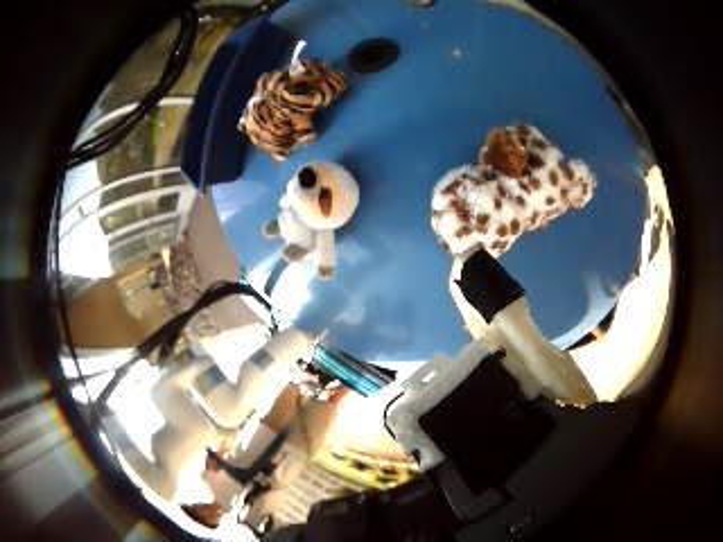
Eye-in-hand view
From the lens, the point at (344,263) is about 27.1 centimeters away.
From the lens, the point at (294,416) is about 67.6 centimeters away.
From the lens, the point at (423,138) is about 16.2 centimeters away.
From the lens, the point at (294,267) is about 32.9 centimeters away.
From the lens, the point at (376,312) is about 27.9 centimeters away.
